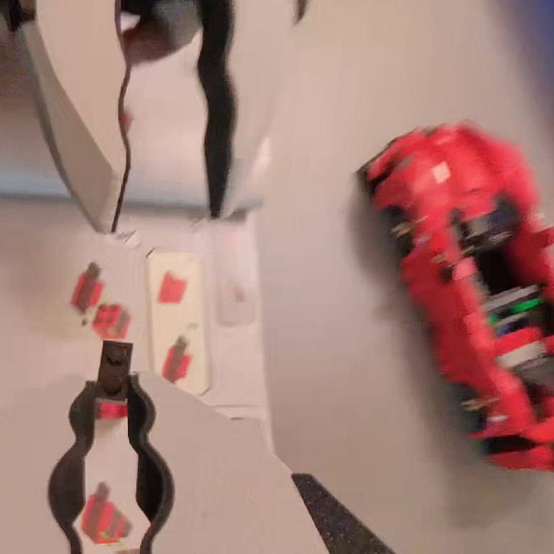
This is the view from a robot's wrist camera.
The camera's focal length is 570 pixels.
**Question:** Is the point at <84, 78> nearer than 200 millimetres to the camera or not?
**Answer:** yes

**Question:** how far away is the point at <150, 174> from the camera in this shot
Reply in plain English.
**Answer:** I'd say 243 millimetres.

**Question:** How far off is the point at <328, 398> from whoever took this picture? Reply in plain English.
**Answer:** 269 millimetres from the camera.

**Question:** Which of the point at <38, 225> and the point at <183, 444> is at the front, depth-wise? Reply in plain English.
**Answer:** The point at <183, 444> is closer to the camera.

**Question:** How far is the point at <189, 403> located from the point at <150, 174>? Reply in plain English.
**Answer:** Straight line: 152 millimetres.

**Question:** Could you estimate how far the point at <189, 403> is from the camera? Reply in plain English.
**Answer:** Its depth is about 111 millimetres.

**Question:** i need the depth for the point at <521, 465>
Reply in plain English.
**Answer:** The depth is 277 millimetres.

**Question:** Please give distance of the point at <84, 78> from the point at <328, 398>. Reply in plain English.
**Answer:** It comes to 172 millimetres.

